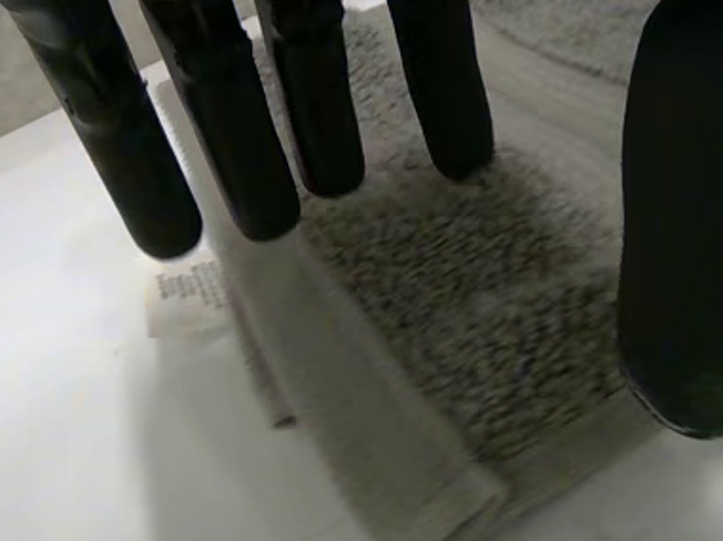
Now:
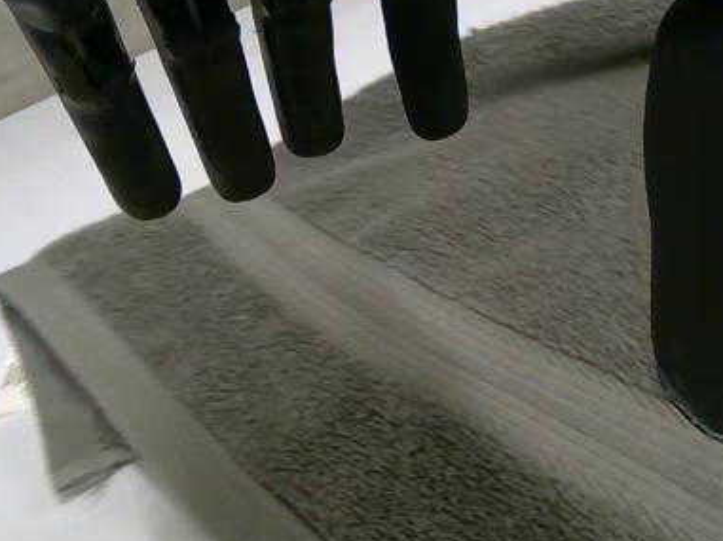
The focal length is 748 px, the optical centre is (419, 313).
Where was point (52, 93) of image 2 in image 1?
hidden
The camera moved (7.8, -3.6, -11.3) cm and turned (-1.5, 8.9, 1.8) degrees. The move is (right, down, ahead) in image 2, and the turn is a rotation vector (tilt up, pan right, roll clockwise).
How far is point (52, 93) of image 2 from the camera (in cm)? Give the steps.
Match in image 1: hidden, so can't triangulate
Depth: about 65.5 cm
